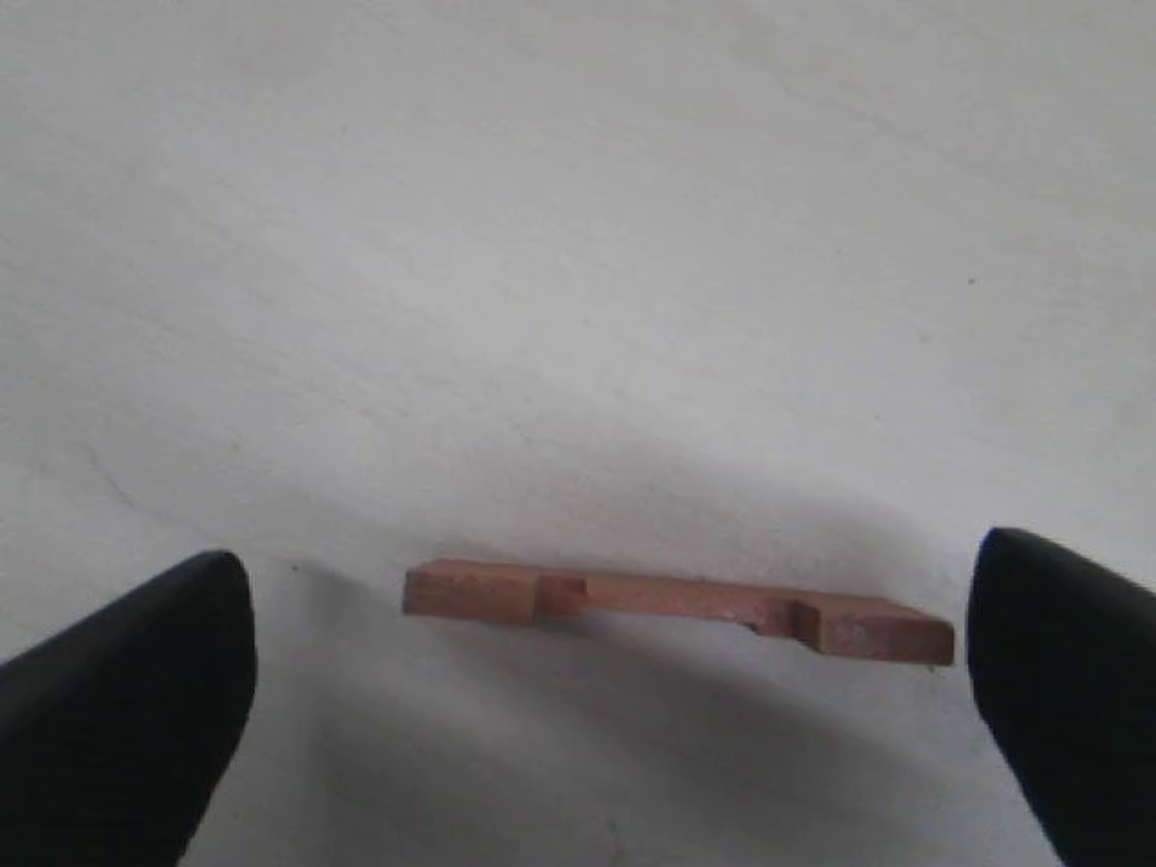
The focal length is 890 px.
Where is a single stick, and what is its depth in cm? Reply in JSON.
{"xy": [678, 605], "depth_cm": 13.4}
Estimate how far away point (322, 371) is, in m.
0.15
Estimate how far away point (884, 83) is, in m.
0.17
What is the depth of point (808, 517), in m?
0.15
